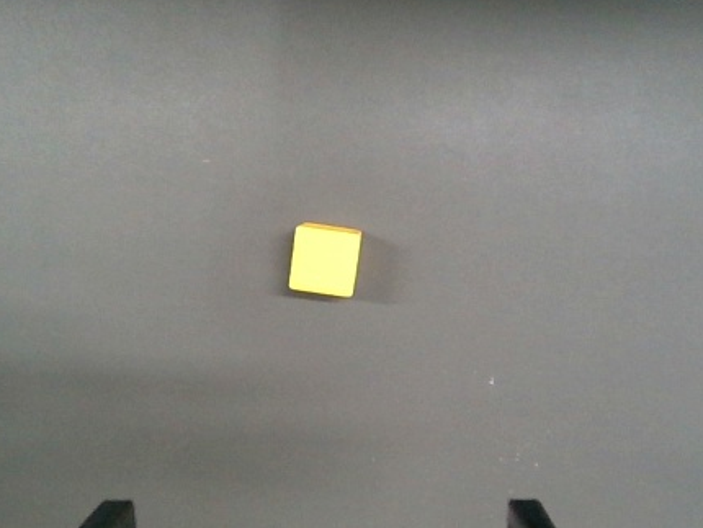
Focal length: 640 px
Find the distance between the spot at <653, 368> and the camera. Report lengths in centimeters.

54.6 centimeters from the camera.

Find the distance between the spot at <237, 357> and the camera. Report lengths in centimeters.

55.4 centimeters from the camera.

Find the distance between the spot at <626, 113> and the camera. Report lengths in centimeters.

52.7 centimeters from the camera.

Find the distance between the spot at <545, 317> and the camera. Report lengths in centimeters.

54.4 centimeters from the camera.

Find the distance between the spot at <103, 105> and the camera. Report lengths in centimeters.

53.6 centimeters from the camera.

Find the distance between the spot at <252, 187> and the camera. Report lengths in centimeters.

53.9 centimeters from the camera.

